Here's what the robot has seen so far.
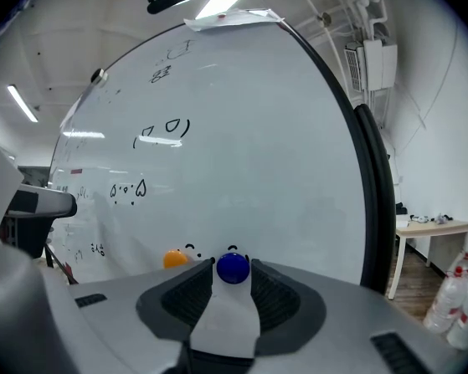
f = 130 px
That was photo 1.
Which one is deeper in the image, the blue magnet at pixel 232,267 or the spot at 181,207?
spot at 181,207
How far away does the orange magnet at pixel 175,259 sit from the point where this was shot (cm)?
10.5
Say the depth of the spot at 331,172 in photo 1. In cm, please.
10.4
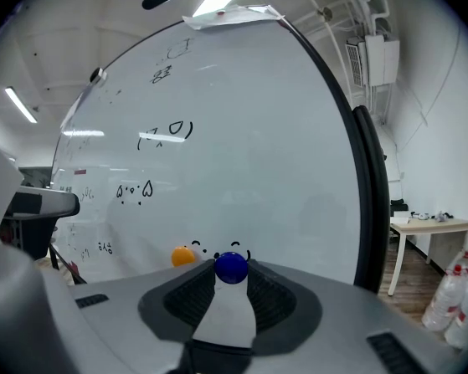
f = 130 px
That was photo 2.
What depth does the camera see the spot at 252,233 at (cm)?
11.5
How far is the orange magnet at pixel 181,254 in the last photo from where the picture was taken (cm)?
11.6
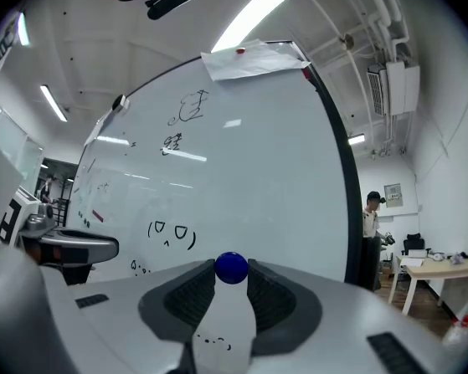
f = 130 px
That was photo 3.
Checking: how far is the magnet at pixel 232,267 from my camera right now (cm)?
9.8
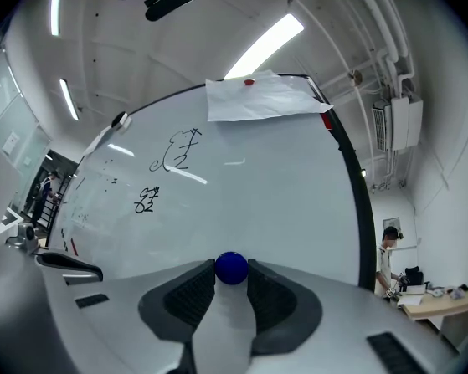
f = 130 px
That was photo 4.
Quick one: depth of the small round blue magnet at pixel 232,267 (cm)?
10.3
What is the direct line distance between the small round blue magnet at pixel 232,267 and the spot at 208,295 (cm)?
3.2
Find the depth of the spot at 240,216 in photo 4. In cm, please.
12.5
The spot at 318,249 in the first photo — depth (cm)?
9.3
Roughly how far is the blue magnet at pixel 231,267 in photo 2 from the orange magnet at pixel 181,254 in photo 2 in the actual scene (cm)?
5.5
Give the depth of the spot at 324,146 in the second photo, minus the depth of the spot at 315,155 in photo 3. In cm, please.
-2.8
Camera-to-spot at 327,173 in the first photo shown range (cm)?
10.5
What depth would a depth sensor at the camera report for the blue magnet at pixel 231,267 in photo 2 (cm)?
9.8
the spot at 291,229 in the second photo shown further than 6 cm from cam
yes
